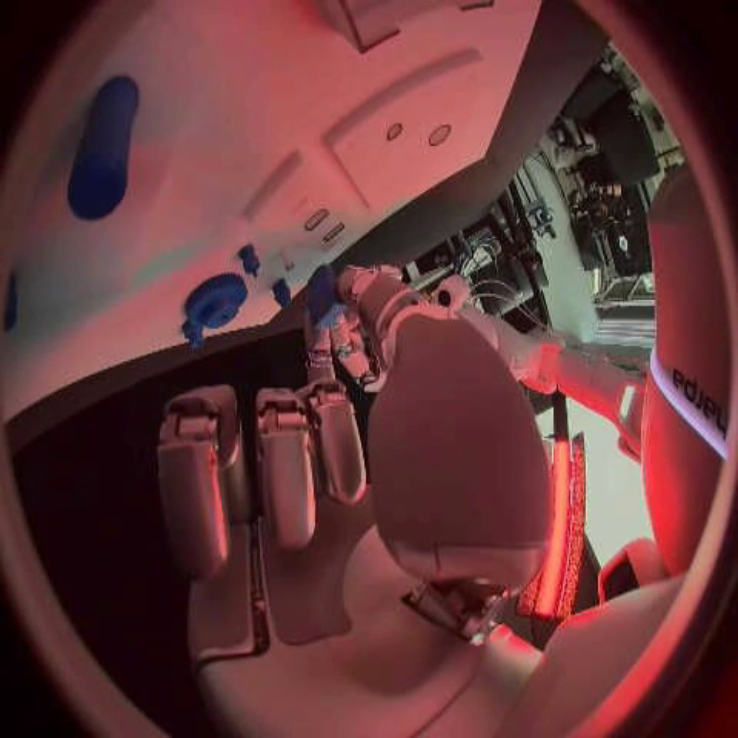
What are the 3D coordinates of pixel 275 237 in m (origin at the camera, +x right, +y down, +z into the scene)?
(-0.075, -0.091, 0.156)

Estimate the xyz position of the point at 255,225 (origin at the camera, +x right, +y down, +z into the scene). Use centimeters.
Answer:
(-7.3, -7.9, 11.8)

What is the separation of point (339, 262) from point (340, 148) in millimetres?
197

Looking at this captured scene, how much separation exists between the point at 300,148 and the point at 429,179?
0.523 feet

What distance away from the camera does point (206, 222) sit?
0.094 meters

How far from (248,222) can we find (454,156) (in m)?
0.202

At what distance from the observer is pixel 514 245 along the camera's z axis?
45.1 centimetres

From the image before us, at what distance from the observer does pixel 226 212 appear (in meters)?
0.100

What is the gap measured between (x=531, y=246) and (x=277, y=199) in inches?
24.86

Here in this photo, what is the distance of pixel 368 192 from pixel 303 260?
0.331ft

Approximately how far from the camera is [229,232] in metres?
0.116

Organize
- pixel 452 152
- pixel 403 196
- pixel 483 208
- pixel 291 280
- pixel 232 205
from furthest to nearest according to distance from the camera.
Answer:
pixel 483 208 > pixel 291 280 > pixel 403 196 > pixel 452 152 > pixel 232 205

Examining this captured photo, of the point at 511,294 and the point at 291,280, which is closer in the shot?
the point at 291,280

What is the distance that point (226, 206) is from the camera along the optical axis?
0.096 m

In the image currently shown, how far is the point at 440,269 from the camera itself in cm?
143.3

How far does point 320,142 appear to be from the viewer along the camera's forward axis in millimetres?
95

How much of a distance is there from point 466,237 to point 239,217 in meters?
1.326

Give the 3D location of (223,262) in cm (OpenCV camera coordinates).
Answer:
(-11.3, -6.9, 13.7)

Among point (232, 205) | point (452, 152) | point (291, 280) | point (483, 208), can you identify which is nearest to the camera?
point (232, 205)

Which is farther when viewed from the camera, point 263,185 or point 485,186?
point 485,186

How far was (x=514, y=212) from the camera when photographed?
421mm

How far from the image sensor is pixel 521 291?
1.063 metres

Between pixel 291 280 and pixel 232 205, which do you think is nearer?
pixel 232 205
